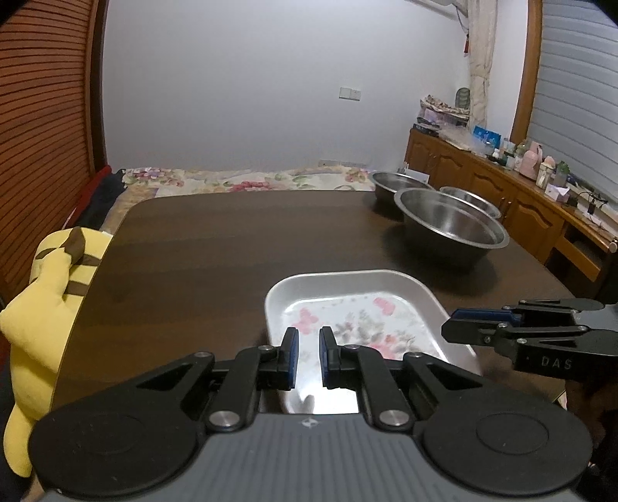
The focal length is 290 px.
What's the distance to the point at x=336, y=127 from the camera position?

About 201.3 centimetres.

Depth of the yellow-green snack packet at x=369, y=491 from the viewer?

Not found.

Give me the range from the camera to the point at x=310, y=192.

About 50.4 centimetres.

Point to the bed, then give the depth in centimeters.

x=239, y=179, 126.2 centimetres

